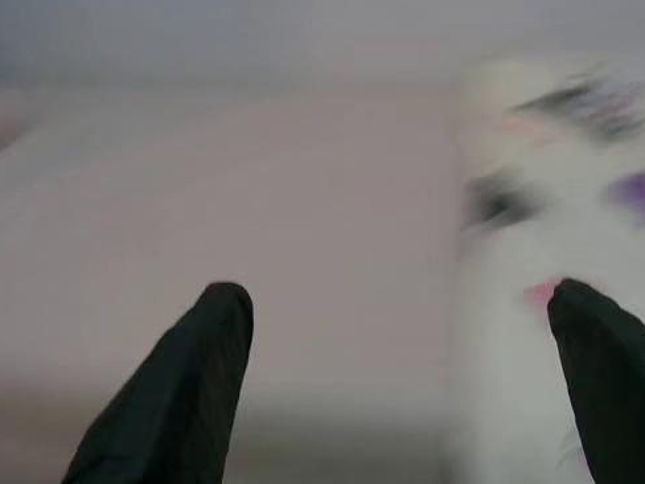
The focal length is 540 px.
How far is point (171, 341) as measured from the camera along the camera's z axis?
0.081 meters

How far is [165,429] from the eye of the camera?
65mm

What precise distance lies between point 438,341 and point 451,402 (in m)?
0.075

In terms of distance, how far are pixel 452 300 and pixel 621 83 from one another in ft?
1.941

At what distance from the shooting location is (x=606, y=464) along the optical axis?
0.078 meters

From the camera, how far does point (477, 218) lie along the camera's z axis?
0.702 m

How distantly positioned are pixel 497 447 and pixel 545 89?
2.279 feet

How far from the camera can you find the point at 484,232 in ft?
2.182

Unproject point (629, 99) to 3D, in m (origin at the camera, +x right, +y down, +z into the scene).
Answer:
(0.527, -0.244, 0.891)

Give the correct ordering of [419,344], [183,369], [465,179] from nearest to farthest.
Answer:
[183,369] < [419,344] < [465,179]

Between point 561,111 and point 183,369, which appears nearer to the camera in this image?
point 183,369

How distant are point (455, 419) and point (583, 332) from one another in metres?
0.459

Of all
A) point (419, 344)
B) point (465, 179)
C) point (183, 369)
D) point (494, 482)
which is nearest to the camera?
point (183, 369)

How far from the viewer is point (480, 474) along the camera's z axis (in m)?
0.478

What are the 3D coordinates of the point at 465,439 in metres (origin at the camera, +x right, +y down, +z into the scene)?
(0.134, 0.184, 0.496)

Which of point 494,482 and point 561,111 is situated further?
point 561,111

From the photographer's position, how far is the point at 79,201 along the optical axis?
0.904 m

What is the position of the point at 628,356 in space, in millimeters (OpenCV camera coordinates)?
(44, 16, 74)

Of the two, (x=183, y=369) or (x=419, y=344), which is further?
(x=419, y=344)

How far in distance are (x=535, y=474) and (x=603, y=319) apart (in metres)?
0.450

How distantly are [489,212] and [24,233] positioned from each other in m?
0.699

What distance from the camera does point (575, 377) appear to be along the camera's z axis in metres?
0.091

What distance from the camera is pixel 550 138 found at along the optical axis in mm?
835
